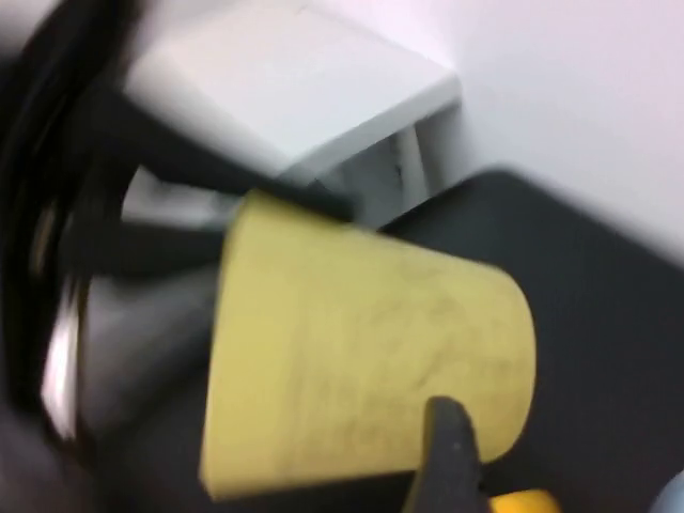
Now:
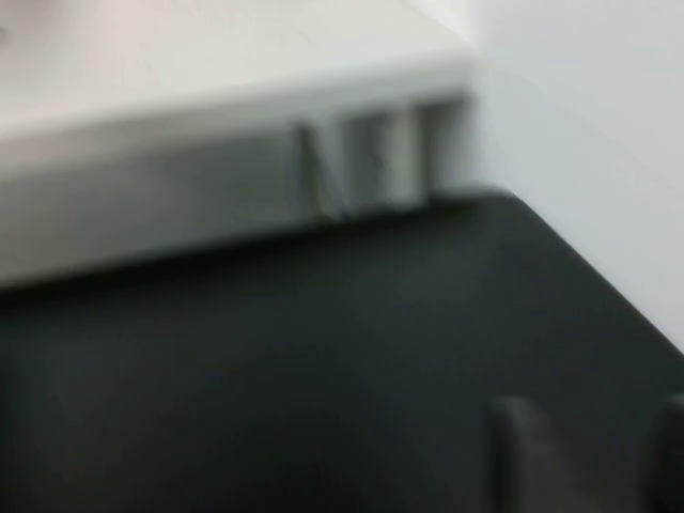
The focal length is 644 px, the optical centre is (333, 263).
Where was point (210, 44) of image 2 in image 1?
[250, 121]
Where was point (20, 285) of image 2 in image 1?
[203, 344]
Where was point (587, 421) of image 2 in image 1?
[628, 301]
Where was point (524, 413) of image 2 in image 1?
on the gripper
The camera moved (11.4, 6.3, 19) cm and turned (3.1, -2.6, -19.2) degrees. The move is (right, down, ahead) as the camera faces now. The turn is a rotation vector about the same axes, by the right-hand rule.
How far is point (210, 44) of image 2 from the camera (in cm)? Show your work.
Same point in image 1: (250, 121)
Lens distortion: small
Without the rotation = (250, 121) rotated by (-3.1, 2.6, 19.2) degrees = (325, 143)
Shift in x = 325 − 210 = 115 px
Pixels from centre = 325 − 333 = -8 px
Depth = (focal length × move right − pixels from centre × move ahead) / shift = (644 × 11.4 − (-8) × 19) / 115 = (7341.6 − (-152)) / 115 = 7493.6 / 115 = 65.2 cm
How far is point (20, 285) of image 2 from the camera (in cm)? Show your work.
Same point in image 1: (203, 344)
Lens distortion: small
Without the rotation = (203, 344) rotated by (-3.1, 2.6, 19.2) degrees = (207, 336)
Shift in x = 207 − 20 = 187 px
Pixels from centre = 207 − 333 = -126 px
Depth = (focal length × move right − pixels from centre × move ahead) / shift = (644 × 11.4 − (-126) × 19) / 187 = (7341.6 − (-2394)) / 187 = 9735.6 / 187 = 52.1 cm
